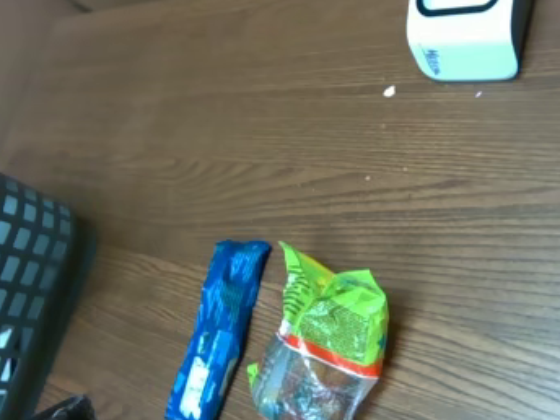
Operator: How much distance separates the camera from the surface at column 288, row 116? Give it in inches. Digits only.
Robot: 22.8
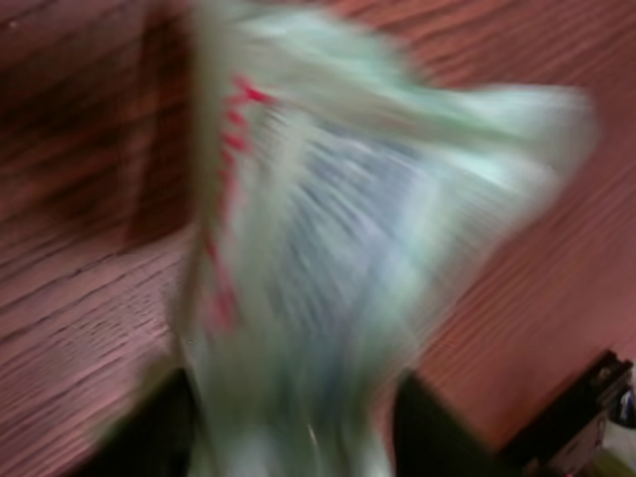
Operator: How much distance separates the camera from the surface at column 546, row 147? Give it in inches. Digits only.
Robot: 8.9
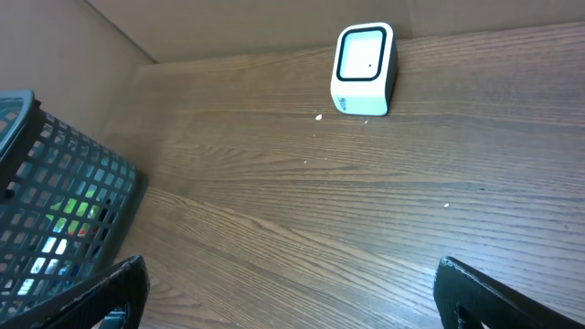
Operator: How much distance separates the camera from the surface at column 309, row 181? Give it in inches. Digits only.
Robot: 19.5
